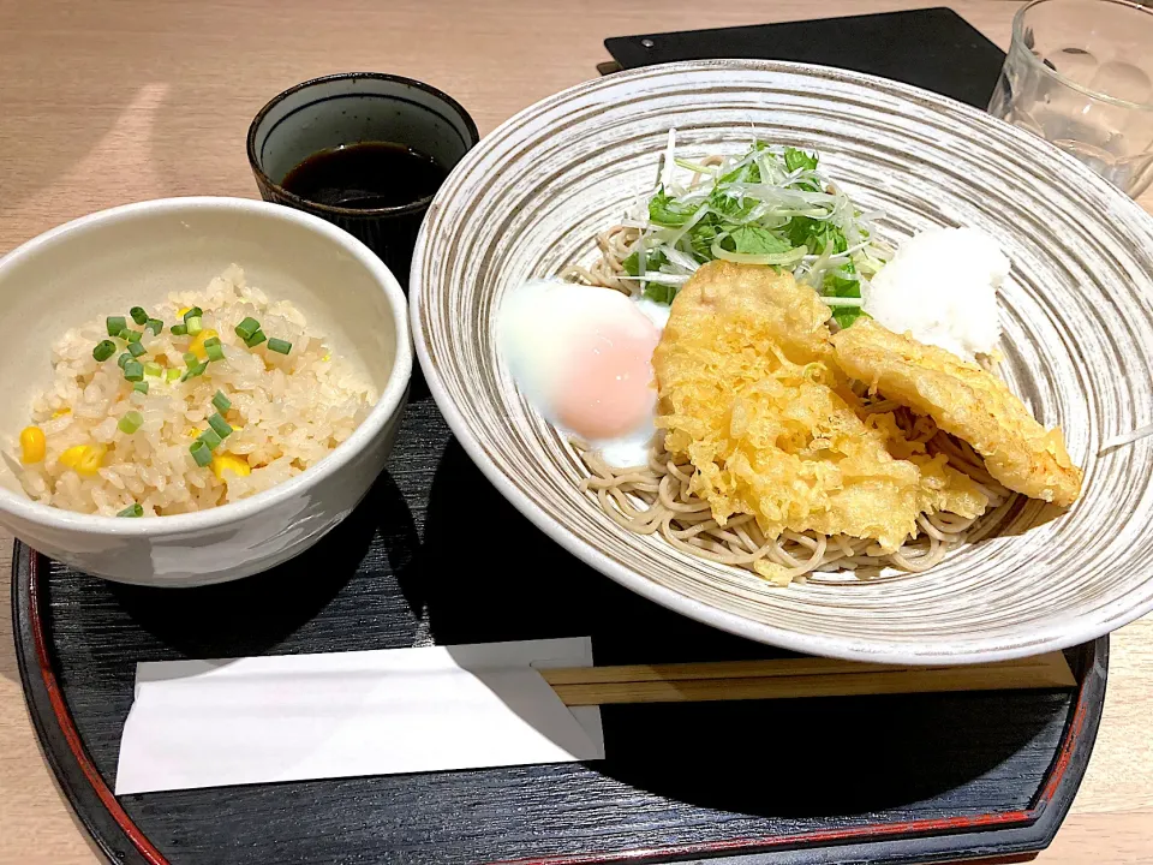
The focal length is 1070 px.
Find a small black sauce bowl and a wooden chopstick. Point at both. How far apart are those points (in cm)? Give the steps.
Small black sauce bowl: at (351, 125), depth ≈ 35.0 cm
Wooden chopstick: at (796, 680), depth ≈ 28.0 cm
Offset in the image plane ≈ 21.1 cm
Depth offset = 35.0 - 28.0 = 7.0 cm
Straight-line distance = sqrt(offset in the image plane^2 + depth offset^2) = sqrt(21.1^2 + 7.0^2) = 22.2 cm
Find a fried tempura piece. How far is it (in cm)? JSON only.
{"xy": [784, 416], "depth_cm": 29.9}
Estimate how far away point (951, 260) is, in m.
0.340
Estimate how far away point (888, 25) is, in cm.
50.9
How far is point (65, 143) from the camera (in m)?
0.417
